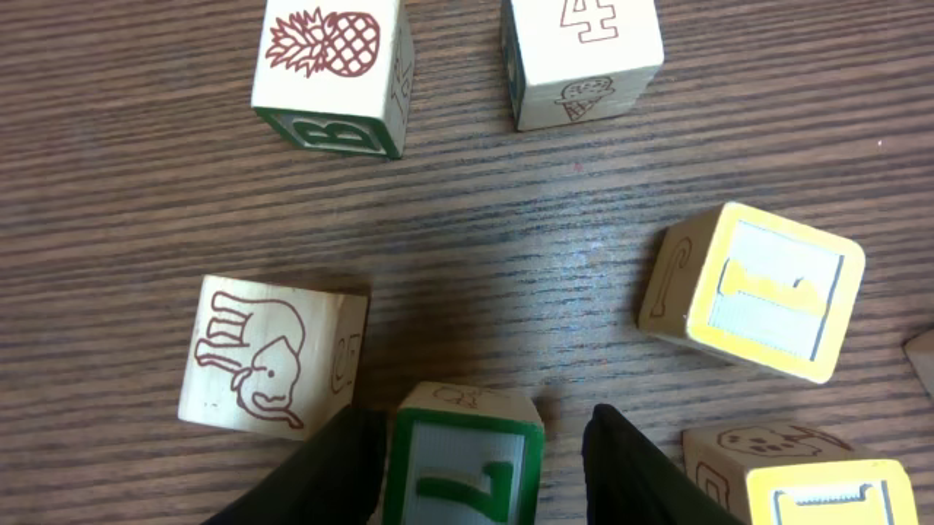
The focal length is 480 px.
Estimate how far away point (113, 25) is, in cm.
14.0
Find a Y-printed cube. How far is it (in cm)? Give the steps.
Location: (756, 276)
Edge pixels: (731, 359), (776, 216)
Apparent size = √((776 − 731)² + (359 − 216)²) = 150 px
Real size ≈ 3.0 cm
Distance = focal length × real size / apparent size = 480 × 3.0 / 150 = 9.6 cm
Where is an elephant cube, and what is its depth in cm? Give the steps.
Location: (278, 334)
Edge pixels: (192, 345), (354, 372)
Apparent size = √((354 − 192)² + (372 − 345)²) = 164 px
Real size ≈ 3.6 cm
Distance = focal length × real size / apparent size = 480 × 3.6 / 164 = 10.5 cm
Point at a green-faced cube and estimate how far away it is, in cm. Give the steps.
Location: (469, 442)
Edge pixels: (391, 451), (541, 468)
Apparent size = √((541 − 391)² + (468 − 451)²) = 151 px
Real size ≈ 2.8 cm
Distance = focal length × real size / apparent size = 480 × 2.8 / 151 = 8.9 cm
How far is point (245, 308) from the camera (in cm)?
9.8
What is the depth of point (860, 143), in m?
0.128
